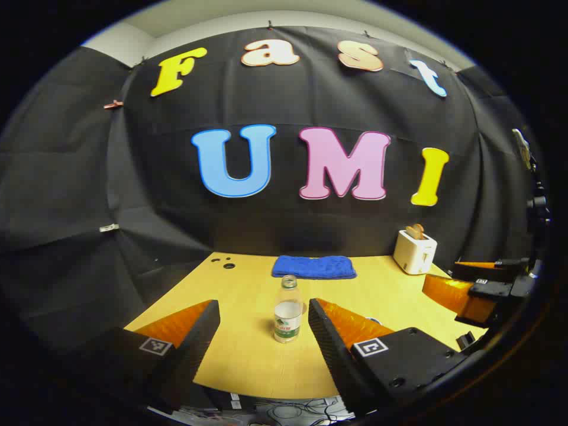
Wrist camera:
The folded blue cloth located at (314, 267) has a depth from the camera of 73 cm.
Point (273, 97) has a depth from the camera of 59 cm.
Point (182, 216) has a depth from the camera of 76 cm.
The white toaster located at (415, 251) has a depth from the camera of 63 cm.
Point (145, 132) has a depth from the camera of 63 cm.
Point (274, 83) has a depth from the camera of 56 cm.
